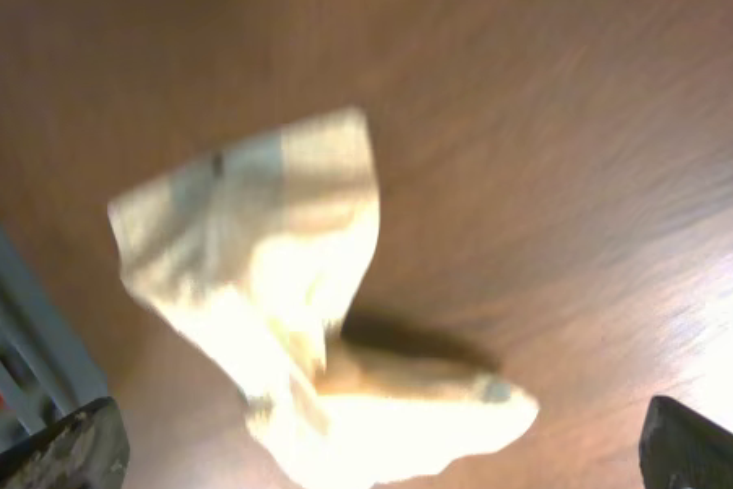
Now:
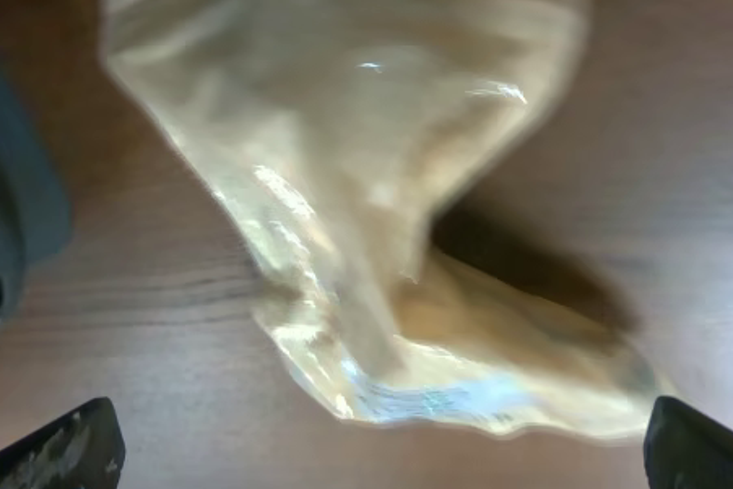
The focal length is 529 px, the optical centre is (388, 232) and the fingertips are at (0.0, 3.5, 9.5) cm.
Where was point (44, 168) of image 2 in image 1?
[89, 363]
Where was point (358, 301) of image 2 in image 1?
[298, 389]
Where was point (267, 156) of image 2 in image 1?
[223, 313]
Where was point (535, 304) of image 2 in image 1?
[414, 365]
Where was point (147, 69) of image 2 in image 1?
[151, 284]
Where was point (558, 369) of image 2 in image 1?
[432, 403]
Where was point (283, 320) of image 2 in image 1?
[265, 422]
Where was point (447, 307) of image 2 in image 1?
[349, 377]
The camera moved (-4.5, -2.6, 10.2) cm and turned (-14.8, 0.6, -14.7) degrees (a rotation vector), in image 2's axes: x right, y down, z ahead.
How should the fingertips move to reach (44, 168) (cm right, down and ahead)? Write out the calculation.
Match in image 1: (89, 363)
Lens distortion: small
With the camera's turn undone = (89, 363) rotated by (14.8, -0.6, 14.7) degrees = (79, 146)
Parallax in x = 79 − 44 = 35 px
Pixels from centre = 79 − 388 = -309 px
Depth = (focal length × move right − pixels from centre × move ahead) ÷ parallax = (529 × (-4.5) − (-309) × 10.2) ÷ 35 = (-2380.5 − (-3151.8)) ÷ 35 = 771.3 ÷ 35 = 22.0 cm
Right of the camera ≈ -14.5 cm
Down from the camera ≈ -2.7 cm
From the fingertips = (right, down, depth) − fingertips = (-14.5, -2.7, 22.0) − (0.0, 3.5, 9.5) = (-14.5, -6.2, 12.5) cm
If I closed now, would that point be between the fingertips? no
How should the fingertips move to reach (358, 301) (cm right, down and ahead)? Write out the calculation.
Match in image 1: (298, 389)
Lens distortion: small
With the camera's turn undone = (298, 389) rotated by (14.8, -0.6, 14.7) degrees = (277, 222)
Parallax in x = 277 − 358 = -81 px
Pixels from centre = 277 − 388 = -111 px
Depth = (focal length × move right − pixels from centre × move ahead) ÷ parallax = (529 × (-4.5) − (-111) × 10.2) ÷ (-81) = (-2380.5 − (-1132.2)) ÷ (-81) = -1248.3 ÷ (-81) = 15.4 cm
Right of the camera = (x − centre x) × depth ÷ focal length = (358 − 388) × 15.4 ÷ 529 = -0.9 cm
Down from the camera = (y − centre y) × depth ÷ focal length = (301 − 232) × 15.4 ÷ 529 = 2.0 cm
From the fingertips = (right, down, depth) − fingertips = (-0.9, 2.0, 15.4) − (0.0, 3.5, 9.5) = (-0.9, -1.5, 5.9) cm
If I closed now, would that point be between the fingertips? no
